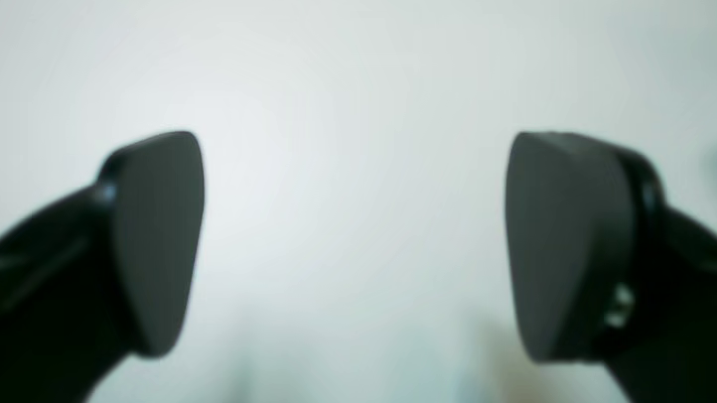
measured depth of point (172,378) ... 18 cm
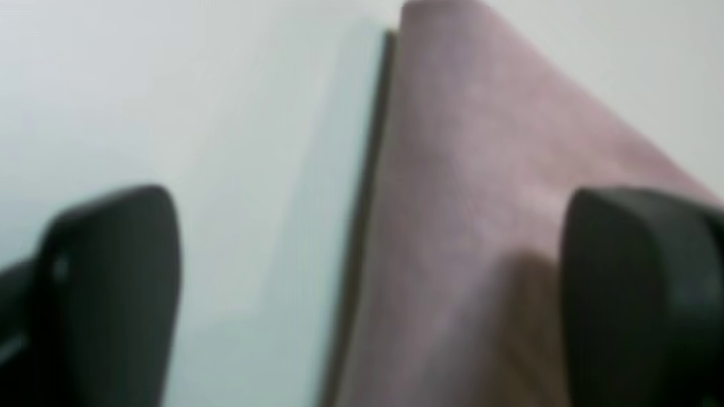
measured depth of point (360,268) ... 13 cm
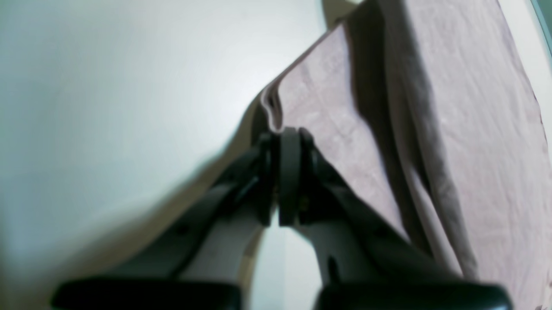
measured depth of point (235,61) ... 13 cm
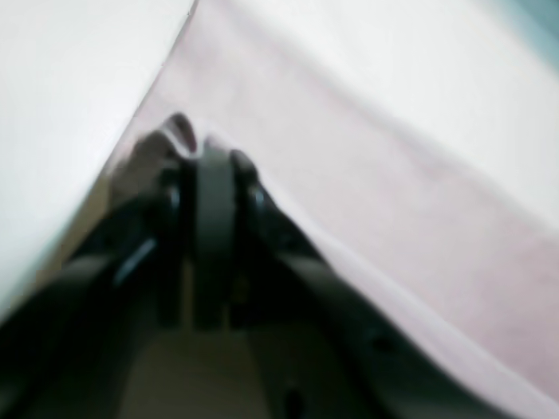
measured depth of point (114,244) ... 8 cm
